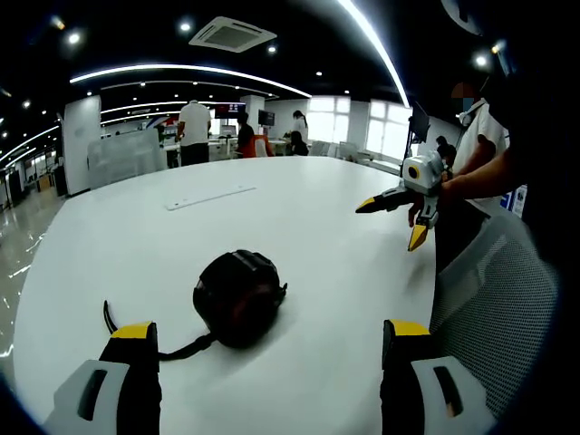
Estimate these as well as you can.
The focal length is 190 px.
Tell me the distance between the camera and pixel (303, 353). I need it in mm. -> 167 mm
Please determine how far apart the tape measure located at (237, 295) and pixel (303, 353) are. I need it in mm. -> 97 mm
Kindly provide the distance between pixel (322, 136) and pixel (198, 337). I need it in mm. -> 6814 mm
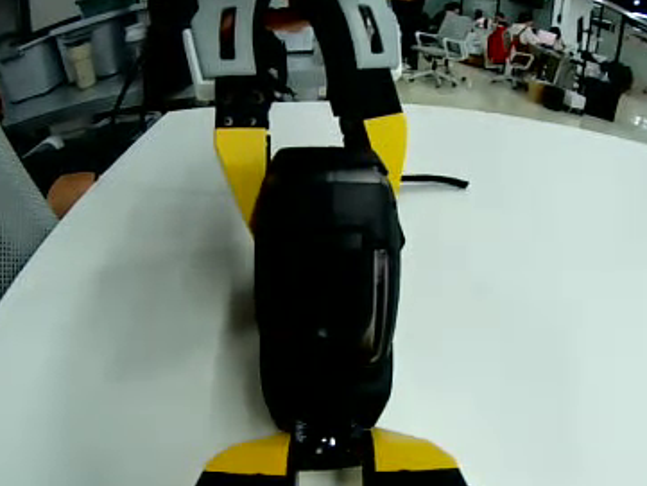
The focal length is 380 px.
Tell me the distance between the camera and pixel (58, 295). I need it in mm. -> 185 mm
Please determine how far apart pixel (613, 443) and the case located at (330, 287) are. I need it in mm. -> 148 mm
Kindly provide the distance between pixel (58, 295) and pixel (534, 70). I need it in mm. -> 5202 mm
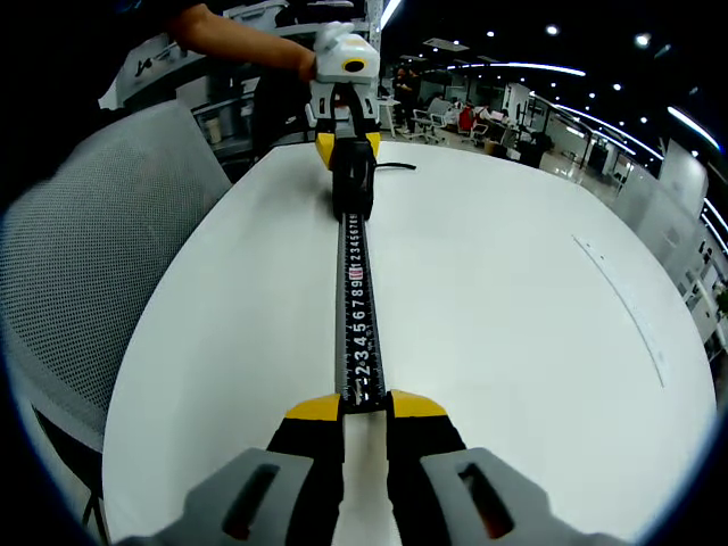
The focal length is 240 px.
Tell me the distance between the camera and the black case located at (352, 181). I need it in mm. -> 233 mm
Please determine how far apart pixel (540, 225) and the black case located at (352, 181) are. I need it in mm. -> 301 mm
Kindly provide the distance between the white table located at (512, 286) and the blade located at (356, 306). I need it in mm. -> 155 mm
